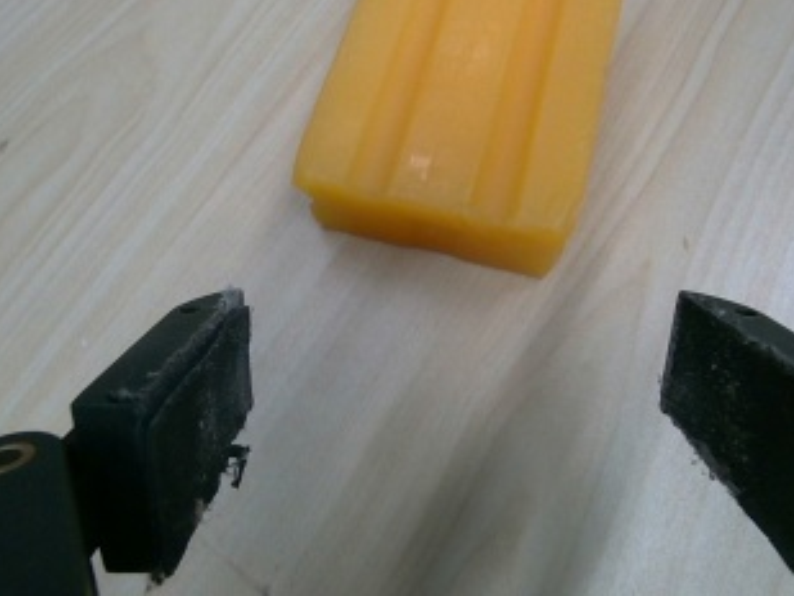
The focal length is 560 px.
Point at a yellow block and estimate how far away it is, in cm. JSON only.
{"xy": [448, 147], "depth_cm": 13.6}
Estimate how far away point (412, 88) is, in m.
0.141
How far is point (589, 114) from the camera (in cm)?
13.6
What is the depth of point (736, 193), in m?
0.160
